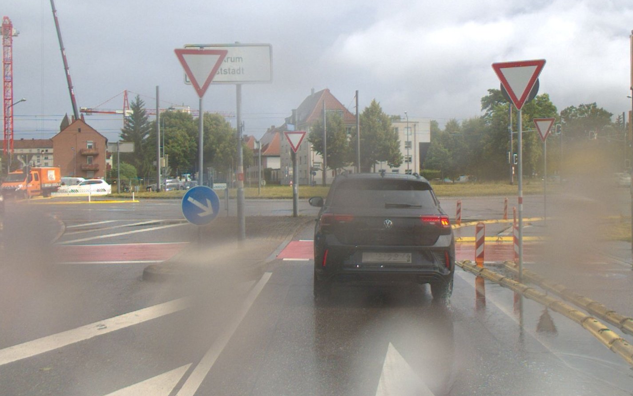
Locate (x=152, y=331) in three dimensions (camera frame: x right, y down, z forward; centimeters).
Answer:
(-162, 125, 723)

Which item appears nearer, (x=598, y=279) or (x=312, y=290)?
(x=312, y=290)

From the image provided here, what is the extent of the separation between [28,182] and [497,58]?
4692cm

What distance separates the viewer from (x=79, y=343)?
22.9 feet

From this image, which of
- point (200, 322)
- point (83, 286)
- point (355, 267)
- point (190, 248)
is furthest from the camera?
point (190, 248)

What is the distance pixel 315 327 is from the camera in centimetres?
830

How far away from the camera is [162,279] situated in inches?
423

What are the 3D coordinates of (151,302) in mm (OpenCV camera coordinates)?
(-2018, 1220, 8916)

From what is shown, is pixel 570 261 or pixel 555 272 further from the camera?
pixel 570 261

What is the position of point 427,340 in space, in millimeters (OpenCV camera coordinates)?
(1283, 1572, 8316)

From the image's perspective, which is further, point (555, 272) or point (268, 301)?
point (555, 272)

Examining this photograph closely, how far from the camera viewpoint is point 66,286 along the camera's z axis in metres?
10.8

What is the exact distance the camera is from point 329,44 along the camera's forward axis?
15167mm

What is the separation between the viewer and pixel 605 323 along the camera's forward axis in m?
7.18

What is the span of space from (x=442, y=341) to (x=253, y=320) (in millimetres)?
2242

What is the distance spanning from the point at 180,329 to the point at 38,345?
4.29 feet

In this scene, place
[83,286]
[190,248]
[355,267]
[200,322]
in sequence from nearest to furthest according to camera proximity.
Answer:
[200,322] < [355,267] < [83,286] < [190,248]

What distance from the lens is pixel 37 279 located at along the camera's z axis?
38.7ft

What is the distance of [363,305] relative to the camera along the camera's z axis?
329 inches

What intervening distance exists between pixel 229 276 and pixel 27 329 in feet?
11.1

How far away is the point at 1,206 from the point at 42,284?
2777cm

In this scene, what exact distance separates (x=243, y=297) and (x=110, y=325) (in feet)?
6.15

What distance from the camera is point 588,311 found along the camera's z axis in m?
7.75
